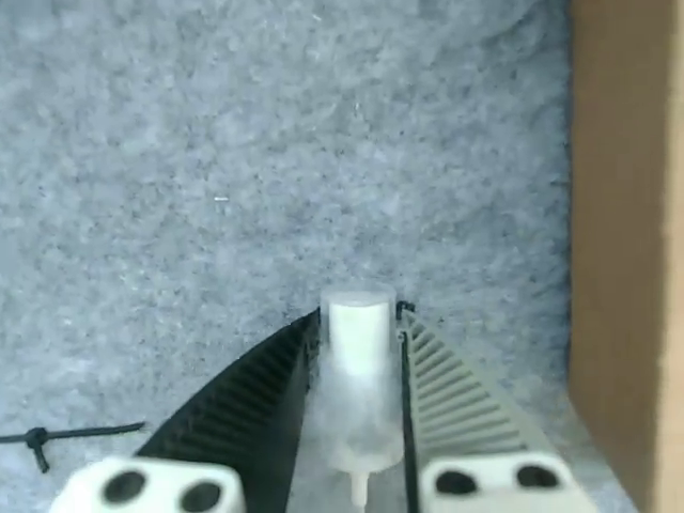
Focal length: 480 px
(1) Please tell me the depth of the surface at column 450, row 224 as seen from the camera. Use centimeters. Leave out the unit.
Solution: 11.2
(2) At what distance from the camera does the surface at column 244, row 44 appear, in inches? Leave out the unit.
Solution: 4.0
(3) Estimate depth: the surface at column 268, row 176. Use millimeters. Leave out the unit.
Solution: 111
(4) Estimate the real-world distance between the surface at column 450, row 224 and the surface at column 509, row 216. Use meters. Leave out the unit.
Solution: 0.013
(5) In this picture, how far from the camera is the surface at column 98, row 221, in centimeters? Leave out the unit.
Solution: 11.8
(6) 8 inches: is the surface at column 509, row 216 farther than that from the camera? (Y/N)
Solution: N.
